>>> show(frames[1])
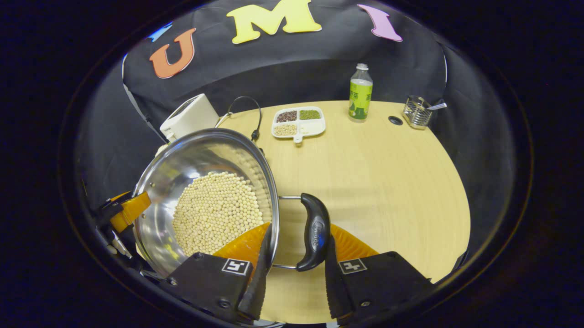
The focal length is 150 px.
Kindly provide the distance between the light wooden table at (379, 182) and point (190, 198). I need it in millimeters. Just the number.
377

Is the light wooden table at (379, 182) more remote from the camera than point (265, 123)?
No.

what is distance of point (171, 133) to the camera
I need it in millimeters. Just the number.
326

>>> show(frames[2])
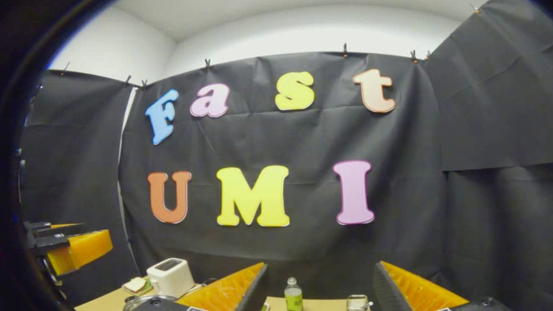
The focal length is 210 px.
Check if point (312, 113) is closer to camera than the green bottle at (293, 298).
No.

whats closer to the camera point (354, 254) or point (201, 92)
point (354, 254)

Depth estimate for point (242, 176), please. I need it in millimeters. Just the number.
974

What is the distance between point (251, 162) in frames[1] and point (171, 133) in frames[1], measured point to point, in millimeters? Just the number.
385

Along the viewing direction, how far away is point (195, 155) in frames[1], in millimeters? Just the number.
201

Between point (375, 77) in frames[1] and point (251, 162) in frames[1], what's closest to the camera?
point (251, 162) in frames[1]

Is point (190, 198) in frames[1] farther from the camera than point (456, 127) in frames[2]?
No.

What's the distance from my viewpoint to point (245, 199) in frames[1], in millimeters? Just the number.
187

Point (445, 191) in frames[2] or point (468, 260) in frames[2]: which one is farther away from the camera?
point (445, 191) in frames[2]

